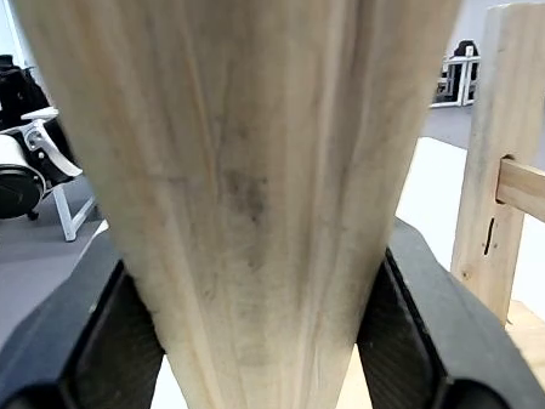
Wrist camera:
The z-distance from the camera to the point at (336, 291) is 3 inches.
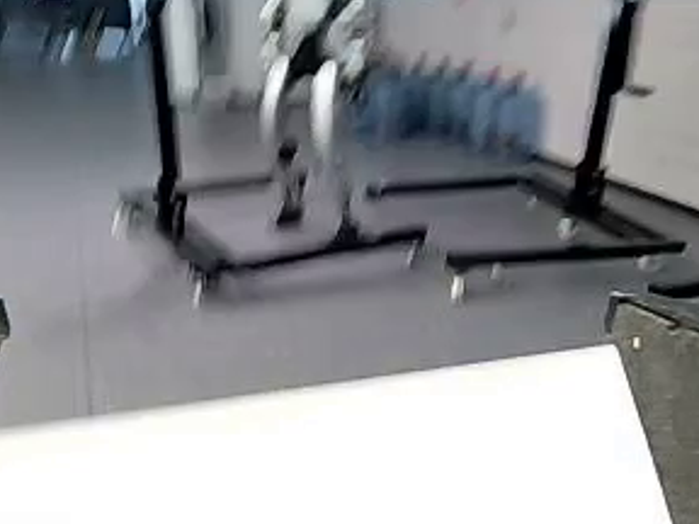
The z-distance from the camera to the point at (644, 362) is 4 inches.
